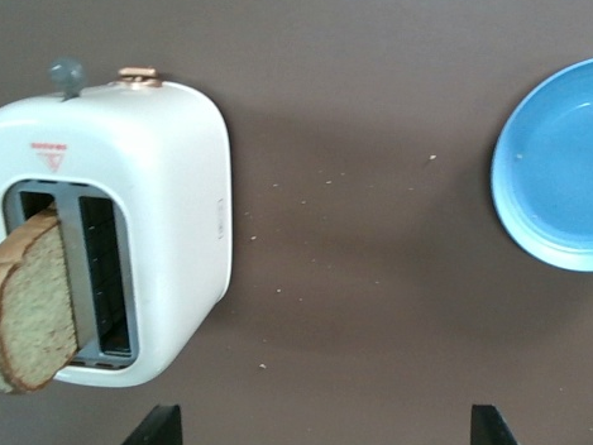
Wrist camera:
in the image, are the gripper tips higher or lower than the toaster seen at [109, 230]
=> lower
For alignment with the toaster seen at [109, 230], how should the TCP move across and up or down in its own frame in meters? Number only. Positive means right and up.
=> (-0.176, 0.043)
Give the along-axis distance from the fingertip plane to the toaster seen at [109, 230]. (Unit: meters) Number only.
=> 0.202
